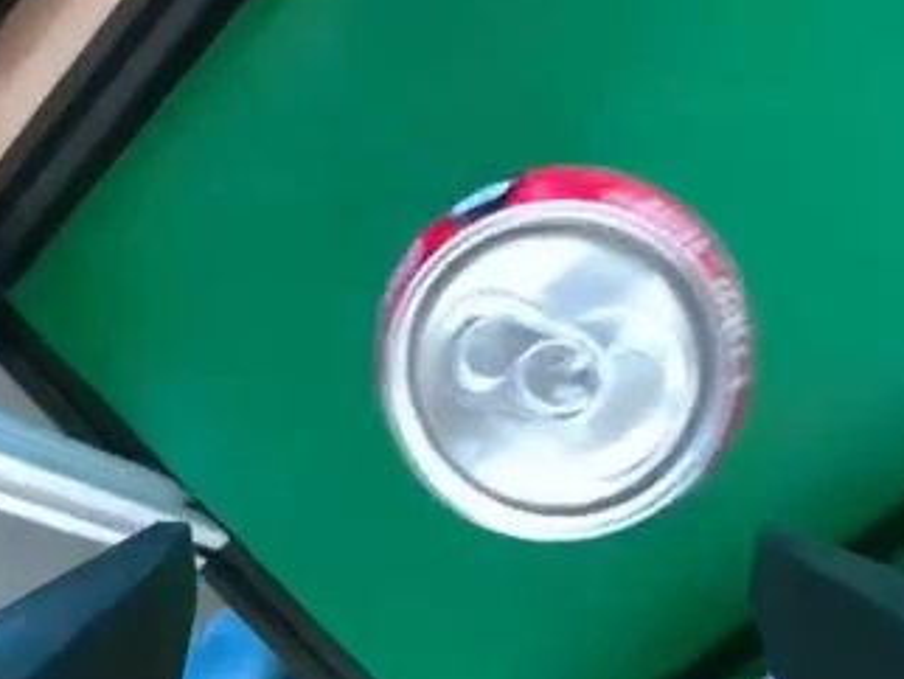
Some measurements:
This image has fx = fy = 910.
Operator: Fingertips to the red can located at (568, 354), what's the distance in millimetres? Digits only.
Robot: 47
